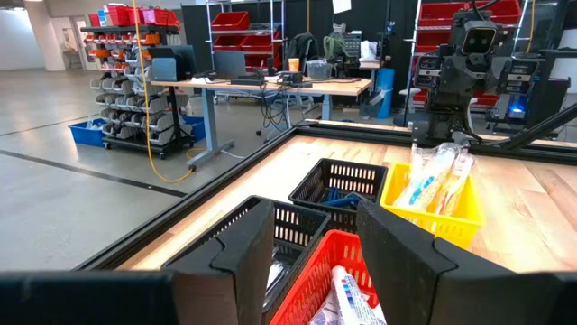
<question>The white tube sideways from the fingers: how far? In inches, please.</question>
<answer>1.6 inches to the right</answer>
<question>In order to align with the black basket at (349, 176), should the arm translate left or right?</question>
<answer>Right</answer>
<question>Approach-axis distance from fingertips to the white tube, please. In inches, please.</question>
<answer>5.0 inches</answer>
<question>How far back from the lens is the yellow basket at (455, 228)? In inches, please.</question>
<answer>12.8 inches</answer>
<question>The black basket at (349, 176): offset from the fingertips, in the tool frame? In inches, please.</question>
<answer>3.4 inches to the right, 5.1 inches down, 14.3 inches forward</answer>
